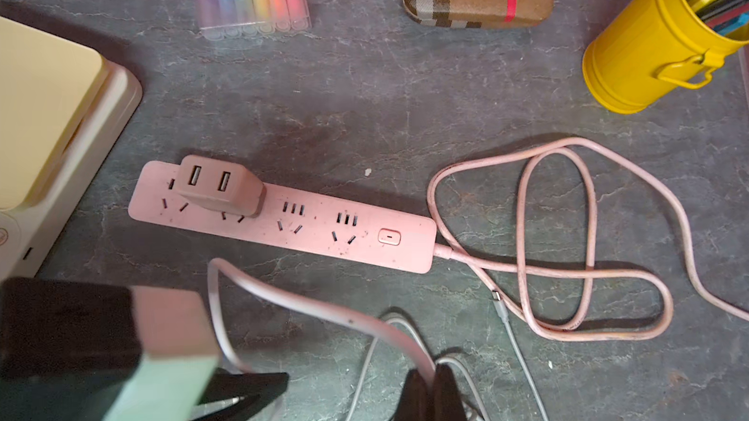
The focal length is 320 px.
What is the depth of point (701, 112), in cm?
37.6
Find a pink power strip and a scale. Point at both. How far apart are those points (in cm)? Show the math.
Pink power strip: at (304, 221), depth ≈ 25.1 cm
Scale: at (54, 99), depth ≈ 23.6 cm
Offset in the image plane ≈ 19.9 cm
Depth offset = 25.1 − 23.6 = 1.5 cm
Straight-line distance = √(offset in the image plane² + depth offset²) = √(19.9² + 1.5²) = 20.0 cm
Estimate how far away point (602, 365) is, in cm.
29.7
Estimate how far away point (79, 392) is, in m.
0.073
